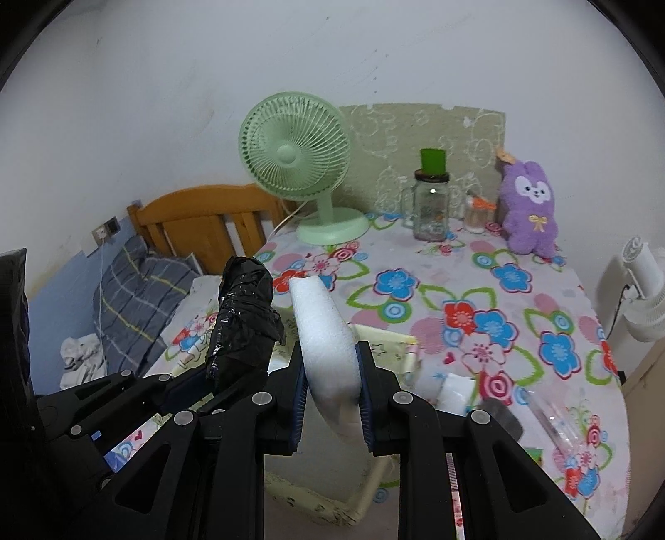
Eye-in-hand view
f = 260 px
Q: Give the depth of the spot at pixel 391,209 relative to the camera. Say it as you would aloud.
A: Six hundred thirty-nine millimetres
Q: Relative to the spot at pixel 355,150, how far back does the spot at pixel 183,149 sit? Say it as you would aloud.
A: One hundred thirty-seven millimetres
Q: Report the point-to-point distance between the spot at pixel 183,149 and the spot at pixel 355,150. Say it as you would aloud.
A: Six hundred seventeen millimetres
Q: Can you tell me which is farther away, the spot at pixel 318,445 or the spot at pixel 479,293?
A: The spot at pixel 479,293
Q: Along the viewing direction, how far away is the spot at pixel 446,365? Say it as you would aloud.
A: Two hundred seventy-five millimetres
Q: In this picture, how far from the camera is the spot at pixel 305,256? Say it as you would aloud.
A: Five hundred twenty-five millimetres
